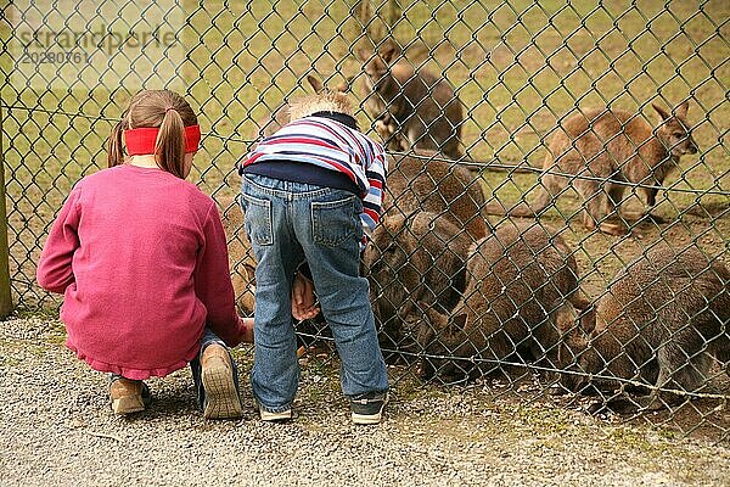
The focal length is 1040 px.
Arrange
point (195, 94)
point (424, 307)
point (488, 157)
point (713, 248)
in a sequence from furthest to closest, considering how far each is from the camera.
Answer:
point (195, 94)
point (488, 157)
point (713, 248)
point (424, 307)

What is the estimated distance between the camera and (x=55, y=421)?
4062mm

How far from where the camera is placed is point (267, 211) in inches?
151

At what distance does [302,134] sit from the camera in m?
3.84

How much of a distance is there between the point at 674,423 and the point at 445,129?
17.4ft

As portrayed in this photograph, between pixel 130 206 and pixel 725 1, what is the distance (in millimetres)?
13355

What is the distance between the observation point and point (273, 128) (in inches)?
266

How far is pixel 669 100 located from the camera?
10938mm

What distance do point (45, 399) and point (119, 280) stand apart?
74 centimetres

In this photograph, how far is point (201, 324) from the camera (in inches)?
158

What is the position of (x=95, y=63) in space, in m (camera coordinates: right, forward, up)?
(-3.55, 13.70, 2.37)

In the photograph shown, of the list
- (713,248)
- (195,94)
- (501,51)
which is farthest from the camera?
(501,51)

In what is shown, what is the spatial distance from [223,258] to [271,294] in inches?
10.5

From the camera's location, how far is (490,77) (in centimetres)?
1226

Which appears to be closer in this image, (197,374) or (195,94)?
(197,374)

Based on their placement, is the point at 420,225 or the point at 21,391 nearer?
the point at 21,391

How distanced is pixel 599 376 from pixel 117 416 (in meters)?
1.94

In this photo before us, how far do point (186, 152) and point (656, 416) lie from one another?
2.21 meters

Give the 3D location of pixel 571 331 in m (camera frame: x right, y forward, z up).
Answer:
(0.93, 4.71, -0.40)

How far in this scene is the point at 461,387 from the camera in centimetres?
459

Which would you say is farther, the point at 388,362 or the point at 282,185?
the point at 388,362

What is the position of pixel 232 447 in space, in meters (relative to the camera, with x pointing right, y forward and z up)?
(-0.49, 3.86, -0.76)

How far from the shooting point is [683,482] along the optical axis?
144 inches
